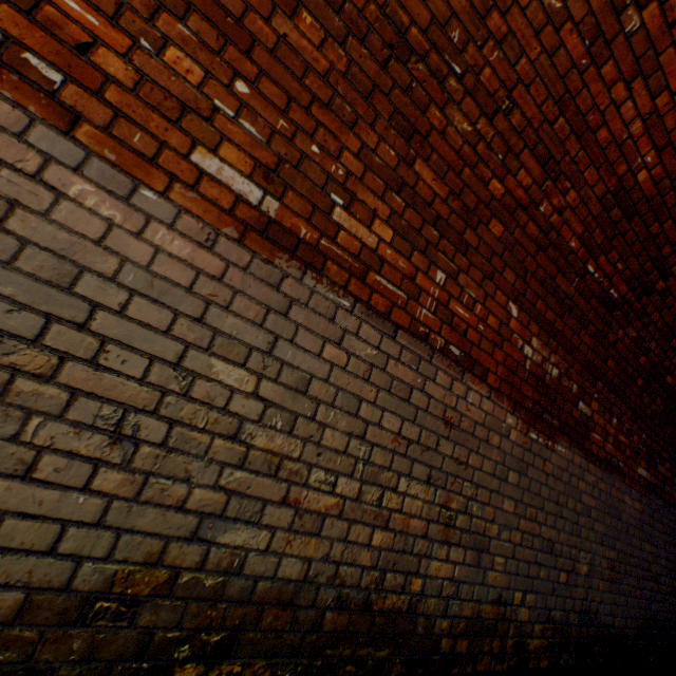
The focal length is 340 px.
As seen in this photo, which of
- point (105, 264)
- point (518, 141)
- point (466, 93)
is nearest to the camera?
point (105, 264)

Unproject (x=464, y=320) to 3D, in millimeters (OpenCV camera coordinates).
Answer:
(818, -113, 2189)

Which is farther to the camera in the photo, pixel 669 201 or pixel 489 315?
pixel 669 201

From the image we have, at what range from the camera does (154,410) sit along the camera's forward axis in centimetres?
120

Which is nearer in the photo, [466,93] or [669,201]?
[466,93]

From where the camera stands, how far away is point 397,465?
1.81 m

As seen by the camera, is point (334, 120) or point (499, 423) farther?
point (499, 423)

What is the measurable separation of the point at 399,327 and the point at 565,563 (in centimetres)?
253

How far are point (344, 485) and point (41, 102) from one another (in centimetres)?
184

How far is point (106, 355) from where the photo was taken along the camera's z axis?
113 cm

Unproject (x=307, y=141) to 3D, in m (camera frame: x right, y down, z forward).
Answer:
(-0.14, -0.93, 1.59)

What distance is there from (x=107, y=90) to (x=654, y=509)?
601cm

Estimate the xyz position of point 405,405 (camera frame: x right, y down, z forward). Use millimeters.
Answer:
(371, 371, 1872)

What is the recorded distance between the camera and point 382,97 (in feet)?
5.80

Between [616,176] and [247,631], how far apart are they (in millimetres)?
3552

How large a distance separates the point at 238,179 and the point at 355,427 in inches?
49.1

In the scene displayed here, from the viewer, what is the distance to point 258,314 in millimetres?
1438

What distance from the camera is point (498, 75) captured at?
1.96m

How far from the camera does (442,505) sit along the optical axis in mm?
1979

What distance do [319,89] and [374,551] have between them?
2266 mm

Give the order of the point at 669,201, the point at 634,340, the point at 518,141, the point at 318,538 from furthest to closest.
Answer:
the point at 634,340, the point at 669,201, the point at 518,141, the point at 318,538

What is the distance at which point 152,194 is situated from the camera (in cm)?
124

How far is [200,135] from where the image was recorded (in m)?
1.34
